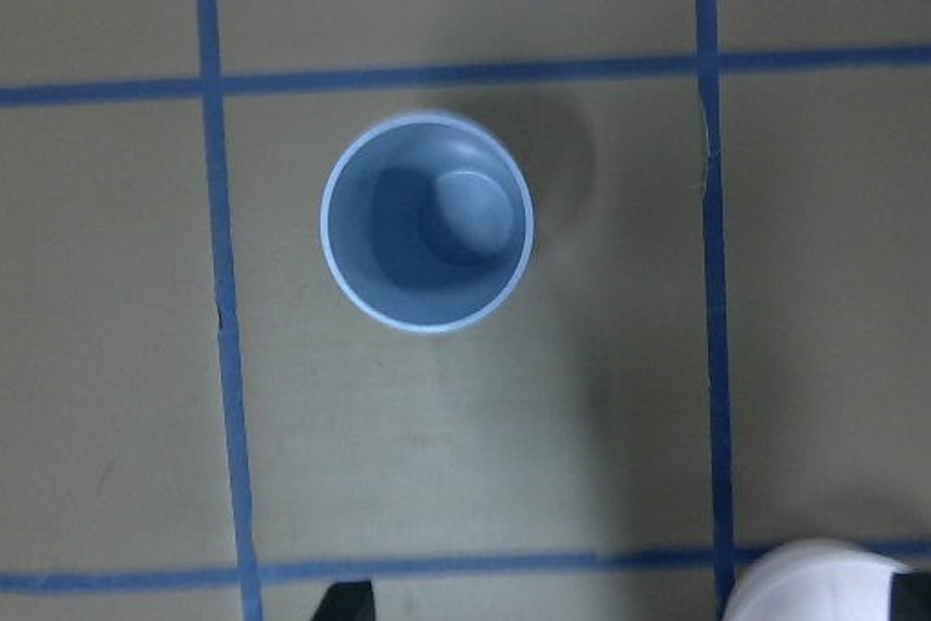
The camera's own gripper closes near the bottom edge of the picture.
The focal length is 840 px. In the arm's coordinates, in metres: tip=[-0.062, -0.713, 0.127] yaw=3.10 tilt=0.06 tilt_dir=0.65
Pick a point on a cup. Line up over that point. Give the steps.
Cup: at (424, 223)
Where the gripper would land: (611, 340)
Gap right in the image ~ -0.085 m
Gap up in the image ~ 0.056 m
Image right, in the arm's axes = (cos(yaw), sin(yaw)) = (cos(3.10), sin(3.10)) = (-0.999, 0.042)
Image up, in the arm's axes = (-sin(yaw), cos(yaw)) = (-0.042, -0.999)
Move = gap right * image right + gap up * image up = -0.085 * (-0.999, 0.042) + 0.056 * (-0.042, -0.999) = (0.083, -0.060) m
Target = tip + move = (-0.062, -0.713) + (0.083, -0.060) = (0.021, -0.773) m
Distance to move = sqrt(0.083**2 + (-0.060)**2) = 0.102 m
Lined up before the move (within 0.02 m)? 0.102 >= 0.02, so no
